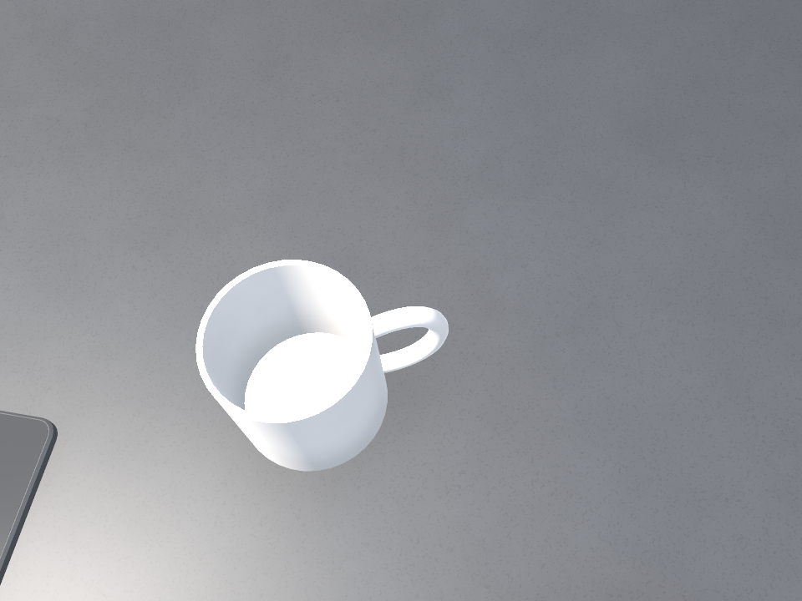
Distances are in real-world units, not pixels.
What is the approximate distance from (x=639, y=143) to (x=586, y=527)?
24.0cm

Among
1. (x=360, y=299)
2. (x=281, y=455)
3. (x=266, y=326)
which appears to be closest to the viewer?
(x=360, y=299)

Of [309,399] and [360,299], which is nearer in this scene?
[360,299]

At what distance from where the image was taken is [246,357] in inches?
16.57

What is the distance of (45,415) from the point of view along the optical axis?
436 millimetres

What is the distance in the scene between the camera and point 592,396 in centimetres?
42.0

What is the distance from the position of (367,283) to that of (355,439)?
4.04 inches

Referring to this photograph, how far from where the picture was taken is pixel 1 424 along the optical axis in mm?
427

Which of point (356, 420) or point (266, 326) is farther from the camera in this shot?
point (266, 326)

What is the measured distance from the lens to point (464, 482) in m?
0.404

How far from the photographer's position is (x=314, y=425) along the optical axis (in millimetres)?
350

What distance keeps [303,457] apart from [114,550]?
0.362ft

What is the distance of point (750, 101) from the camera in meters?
0.499

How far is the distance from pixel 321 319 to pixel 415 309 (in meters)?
0.074

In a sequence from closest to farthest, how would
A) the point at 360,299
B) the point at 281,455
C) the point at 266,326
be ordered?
the point at 360,299, the point at 281,455, the point at 266,326

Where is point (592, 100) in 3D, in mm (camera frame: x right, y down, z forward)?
(123, -129, 508)

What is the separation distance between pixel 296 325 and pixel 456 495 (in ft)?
0.409

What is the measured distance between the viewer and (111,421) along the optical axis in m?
0.432

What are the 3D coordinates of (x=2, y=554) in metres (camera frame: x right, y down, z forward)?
(-0.200, 0.128, 0.396)

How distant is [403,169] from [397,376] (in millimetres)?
139

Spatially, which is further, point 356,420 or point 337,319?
point 337,319

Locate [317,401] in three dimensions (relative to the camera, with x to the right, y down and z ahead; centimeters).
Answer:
(-4.5, 5.5, 42.5)

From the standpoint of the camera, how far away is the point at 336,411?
34.8 centimetres
